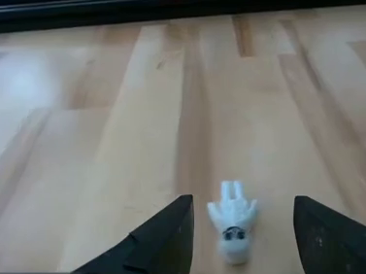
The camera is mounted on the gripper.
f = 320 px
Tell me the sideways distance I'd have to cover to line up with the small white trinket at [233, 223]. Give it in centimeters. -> 0.4cm left
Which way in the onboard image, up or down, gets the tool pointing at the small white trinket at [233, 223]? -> Down
